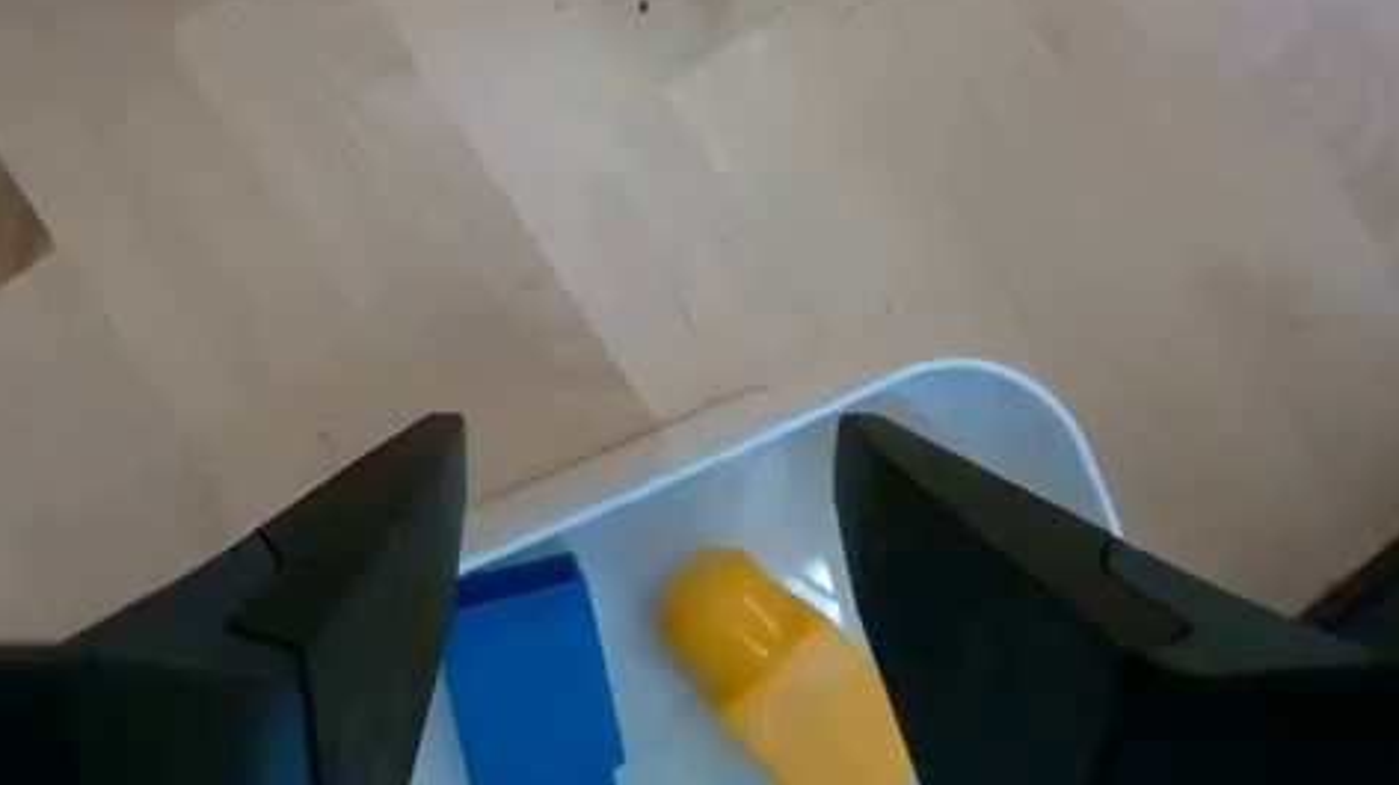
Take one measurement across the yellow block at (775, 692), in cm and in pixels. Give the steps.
Real size ≈ 3.2 cm
Edge pixels: (730, 732), (841, 634)
Apparent size = sqrt((841 - 730)^2 + (732 - 634)^2) = 148 px
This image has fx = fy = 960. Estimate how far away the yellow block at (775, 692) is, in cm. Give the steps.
Distance = focal length * real size / apparent size = 960 * 3.2 / 148 = 20.8 cm
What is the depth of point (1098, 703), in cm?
6.1
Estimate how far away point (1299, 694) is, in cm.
4.7
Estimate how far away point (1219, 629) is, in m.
0.060
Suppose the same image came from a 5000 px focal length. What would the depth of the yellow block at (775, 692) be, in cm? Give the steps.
Distance = focal length * real size / apparent size = 5000 * 3.2 / 148 = 108.1 cm
